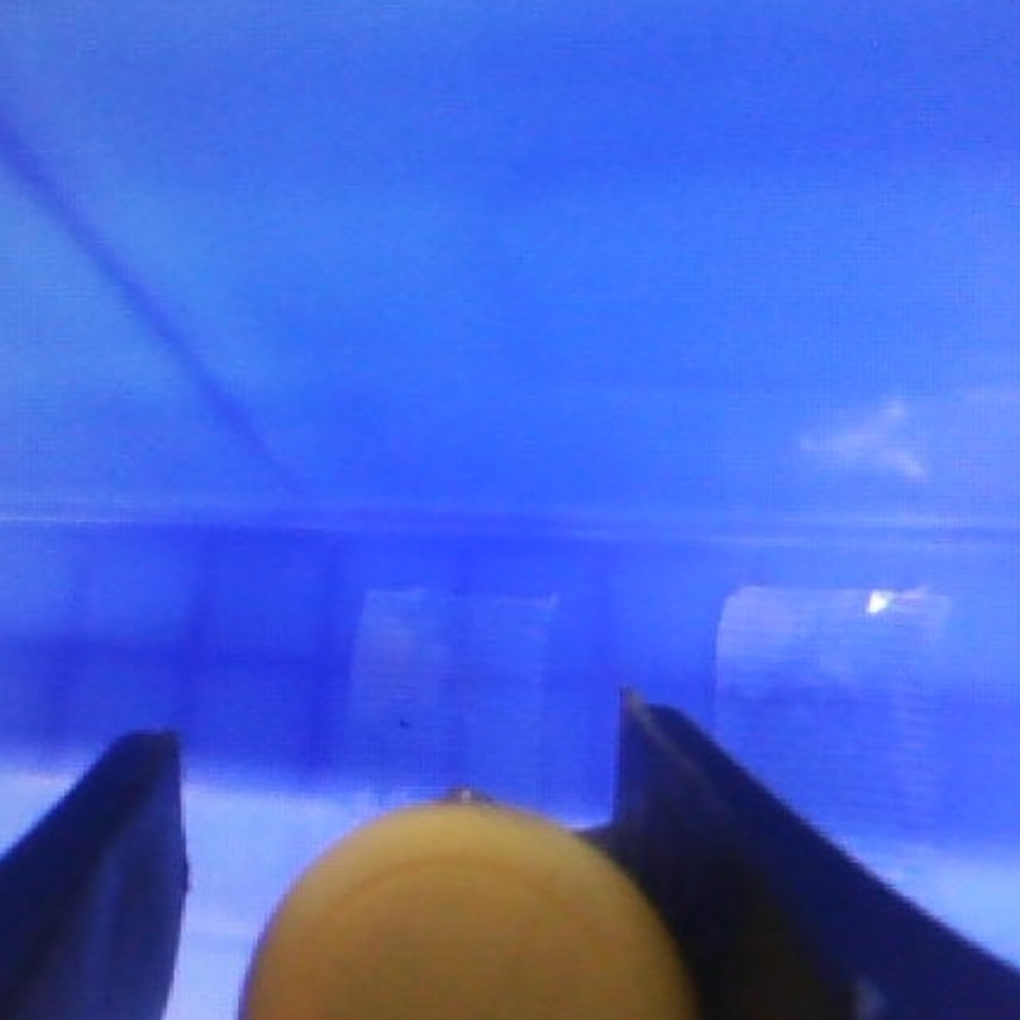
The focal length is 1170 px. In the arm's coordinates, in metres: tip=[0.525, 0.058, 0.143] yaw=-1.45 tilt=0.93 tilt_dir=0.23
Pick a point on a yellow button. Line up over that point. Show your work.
Yellow button: pixel (463, 942)
Spot straight below the gripper: (404, 807)
Error right in the image ≈ 0.006 m
Error up in the image ≈ -0.016 m
Image right, in the arm's axes = (cos(yaw), sin(yaw)) = (cos(-1.45), sin(-1.45)) = (0.121, -0.993)
Image up, in the arm's axes = (-sin(yaw), cos(yaw)) = (0.993, 0.121)
Move = error right * image right + error up * image up = 0.006 * (0.121, -0.993) + (-0.016) * (0.993, 0.121) = (-0.015, -0.008) m
Target = tip + move = (0.525, 0.058) + (-0.015, -0.008) = (0.510, 0.050) m
Length of the move = sqrt((-0.015)^2 + (-0.008)^2) = 0.017 m
Lined up before the move (within 0.02 m)? 0.017 < 0.02, so yes
